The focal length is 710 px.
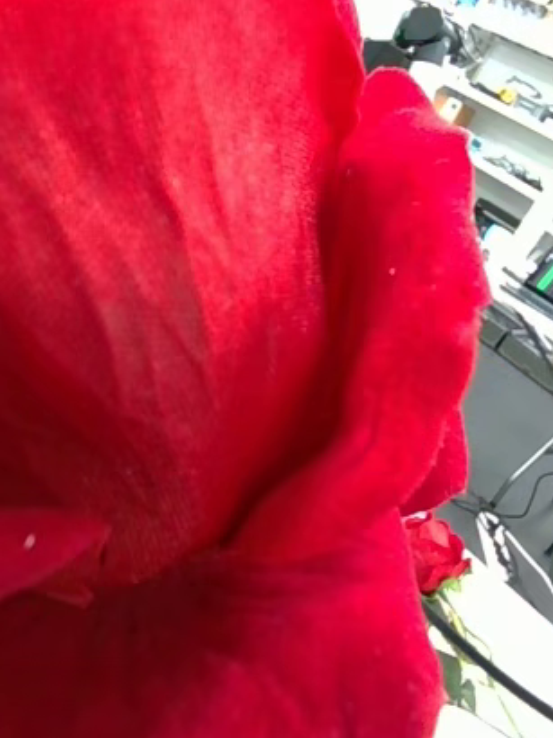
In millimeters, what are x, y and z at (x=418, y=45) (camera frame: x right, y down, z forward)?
(403, -914, 1947)

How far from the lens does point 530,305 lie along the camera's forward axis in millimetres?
3009

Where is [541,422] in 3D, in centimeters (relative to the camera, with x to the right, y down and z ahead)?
(140.5, 27.3, 393.8)

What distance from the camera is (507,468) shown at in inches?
130.07

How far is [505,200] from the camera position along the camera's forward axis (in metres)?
5.24

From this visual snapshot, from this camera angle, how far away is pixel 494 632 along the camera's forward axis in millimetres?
682

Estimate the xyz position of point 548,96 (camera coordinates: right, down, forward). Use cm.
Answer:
(195.4, -196.9, 506.3)

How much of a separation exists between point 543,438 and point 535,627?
3.23 m

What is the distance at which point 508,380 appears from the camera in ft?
14.05

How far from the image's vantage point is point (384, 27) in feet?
6.56

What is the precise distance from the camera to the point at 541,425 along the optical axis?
3.89 metres

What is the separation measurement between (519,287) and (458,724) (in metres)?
3.10

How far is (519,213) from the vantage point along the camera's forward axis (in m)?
5.17

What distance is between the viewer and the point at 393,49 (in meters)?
1.97
